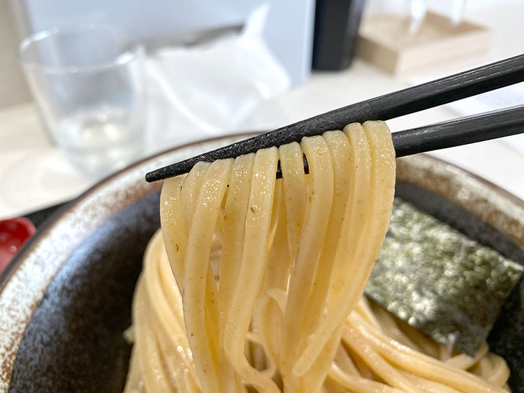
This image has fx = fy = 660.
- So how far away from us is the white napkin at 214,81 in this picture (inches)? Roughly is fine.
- roughly 17 inches
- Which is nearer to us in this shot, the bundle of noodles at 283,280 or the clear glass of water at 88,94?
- the bundle of noodles
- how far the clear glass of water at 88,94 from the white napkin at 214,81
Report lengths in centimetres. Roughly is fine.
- roughly 8 centimetres
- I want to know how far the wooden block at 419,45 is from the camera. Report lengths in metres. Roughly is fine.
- roughly 0.50 metres
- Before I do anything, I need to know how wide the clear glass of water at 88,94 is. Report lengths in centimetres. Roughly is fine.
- roughly 7 centimetres
